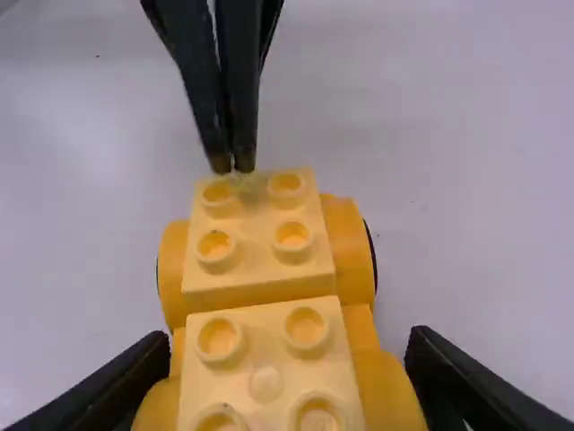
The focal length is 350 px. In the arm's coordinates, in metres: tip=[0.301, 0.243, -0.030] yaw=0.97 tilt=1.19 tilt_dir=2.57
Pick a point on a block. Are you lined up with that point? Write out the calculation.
Block: at (267, 367)
Spot straight below the gripper: (290, 348)
Offset right in the picture ≈ -0.002 m
Offset up in the picture ≈ -0.015 m
Picture right, in the arm's axes = (cos(yaw), sin(yaw)) = (cos(0.97), sin(0.97)) = (0.565, 0.825)
Picture up, in the arm's axes = (-sin(yaw), cos(yaw)) = (-0.825, 0.565)
Move = offset right × picture right + offset up × picture up = -0.002 × (0.565, 0.825) + (-0.015) × (-0.825, 0.565) = (0.011, -0.010) m
New position = tip + move = (0.301, 0.243) + (0.011, -0.010) = (0.312, 0.233) m
Length of the move = √(0.011² + (-0.010)²) = 0.015 m
Lined up (within 0.02 m)? 0.015 < 0.02, so yes
